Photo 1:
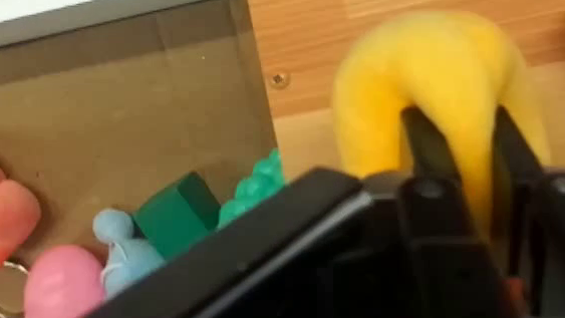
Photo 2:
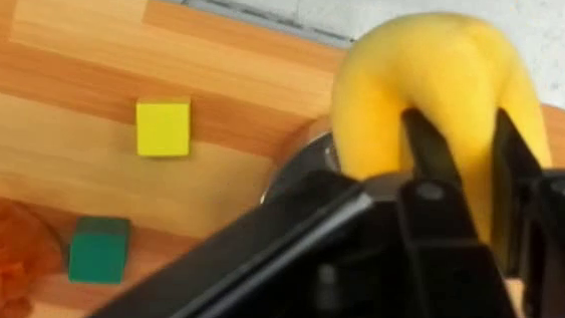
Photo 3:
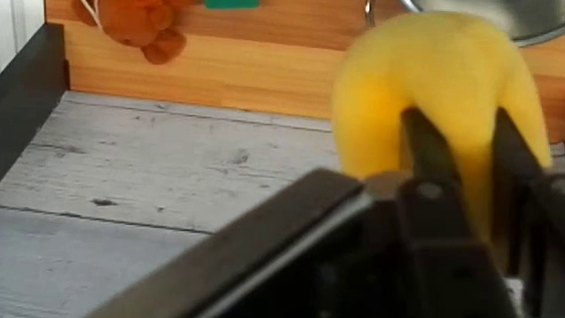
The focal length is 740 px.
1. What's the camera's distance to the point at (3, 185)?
41.3 centimeters
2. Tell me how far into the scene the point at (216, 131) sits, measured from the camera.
46.8 centimeters
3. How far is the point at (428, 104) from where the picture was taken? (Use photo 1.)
16.0 centimeters
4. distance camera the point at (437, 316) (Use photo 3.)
8.8 centimeters
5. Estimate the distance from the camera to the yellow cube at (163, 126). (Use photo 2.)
41.8 centimeters
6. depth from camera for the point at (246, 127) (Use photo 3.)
47.4 centimeters
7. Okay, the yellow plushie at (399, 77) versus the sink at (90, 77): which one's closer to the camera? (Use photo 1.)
the yellow plushie
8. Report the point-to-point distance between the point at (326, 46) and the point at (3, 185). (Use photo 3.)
20.0 centimeters
